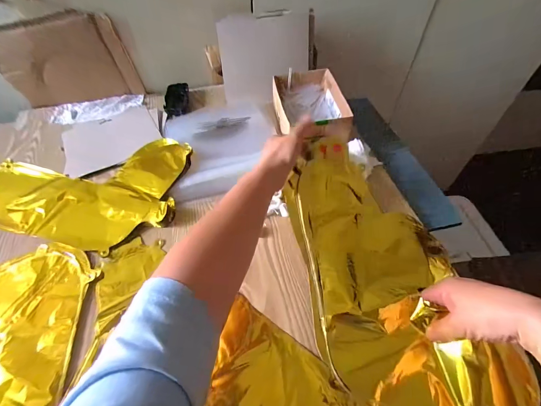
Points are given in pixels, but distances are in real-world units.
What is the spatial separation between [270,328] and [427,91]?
993 mm

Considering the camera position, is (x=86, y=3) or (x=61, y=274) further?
(x=86, y=3)

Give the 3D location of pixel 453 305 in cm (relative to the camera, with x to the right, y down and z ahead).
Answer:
(19.9, 11.3, 31.9)

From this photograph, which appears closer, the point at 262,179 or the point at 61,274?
the point at 262,179

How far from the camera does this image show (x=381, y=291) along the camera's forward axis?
380 mm

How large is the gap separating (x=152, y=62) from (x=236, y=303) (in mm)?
633

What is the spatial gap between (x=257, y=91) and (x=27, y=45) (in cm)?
52.5

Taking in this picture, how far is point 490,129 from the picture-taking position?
38.84 inches

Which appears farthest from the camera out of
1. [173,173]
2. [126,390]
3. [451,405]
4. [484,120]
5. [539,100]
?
[484,120]

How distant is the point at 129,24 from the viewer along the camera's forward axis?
64.4cm

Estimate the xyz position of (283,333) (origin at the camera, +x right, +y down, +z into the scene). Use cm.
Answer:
(1.5, 17.0, 36.3)

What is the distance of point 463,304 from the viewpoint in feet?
1.025

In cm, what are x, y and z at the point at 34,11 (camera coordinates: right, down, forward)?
(-50.2, -40.5, 58.4)

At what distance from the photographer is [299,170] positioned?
18.86 inches

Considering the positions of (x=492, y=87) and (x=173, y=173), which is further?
(x=492, y=87)

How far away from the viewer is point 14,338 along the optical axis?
1.157 feet

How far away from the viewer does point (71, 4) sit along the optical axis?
58.4 centimetres

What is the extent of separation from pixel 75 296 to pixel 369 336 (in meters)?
0.404

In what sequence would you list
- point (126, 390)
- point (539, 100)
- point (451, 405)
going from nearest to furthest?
point (126, 390), point (451, 405), point (539, 100)

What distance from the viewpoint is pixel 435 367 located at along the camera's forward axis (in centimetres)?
33.0

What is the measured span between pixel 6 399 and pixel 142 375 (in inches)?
11.96

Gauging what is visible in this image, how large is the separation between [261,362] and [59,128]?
2.274 ft

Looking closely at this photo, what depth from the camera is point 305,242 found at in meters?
0.440
